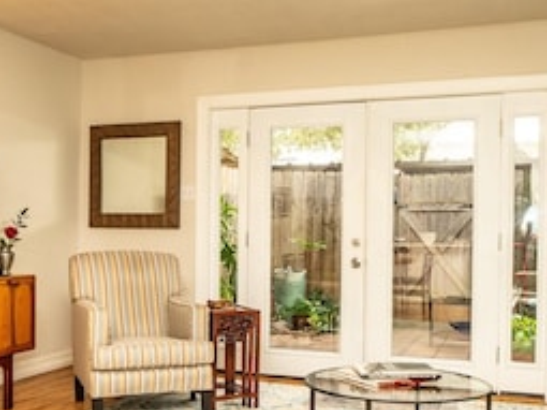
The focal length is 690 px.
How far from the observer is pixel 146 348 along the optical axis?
11.9 ft

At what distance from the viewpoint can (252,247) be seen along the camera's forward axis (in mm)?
5073

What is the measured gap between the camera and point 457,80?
4.59 meters

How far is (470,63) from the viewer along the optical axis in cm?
458

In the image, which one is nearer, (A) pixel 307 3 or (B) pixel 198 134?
(A) pixel 307 3

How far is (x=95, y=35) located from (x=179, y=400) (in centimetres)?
255

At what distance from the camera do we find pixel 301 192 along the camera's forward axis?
498 centimetres

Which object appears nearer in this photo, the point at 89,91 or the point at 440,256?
the point at 440,256

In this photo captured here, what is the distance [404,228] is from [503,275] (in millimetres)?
707

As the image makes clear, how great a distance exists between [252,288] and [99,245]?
131 centimetres

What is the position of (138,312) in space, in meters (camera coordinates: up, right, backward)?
(-0.66, -0.83, -4.17)

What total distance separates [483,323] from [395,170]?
1.17m

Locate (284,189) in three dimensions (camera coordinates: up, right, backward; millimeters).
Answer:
(102, 74, -5021)

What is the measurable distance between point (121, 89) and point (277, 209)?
1.59 metres

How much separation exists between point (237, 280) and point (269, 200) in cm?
64

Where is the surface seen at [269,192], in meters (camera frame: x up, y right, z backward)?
(0.09, -0.04, -5.05)

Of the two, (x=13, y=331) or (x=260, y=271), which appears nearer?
(x=13, y=331)

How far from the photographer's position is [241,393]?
4186mm

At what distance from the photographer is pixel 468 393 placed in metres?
2.56

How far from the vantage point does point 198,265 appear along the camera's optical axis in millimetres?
5118

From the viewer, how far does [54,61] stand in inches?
206
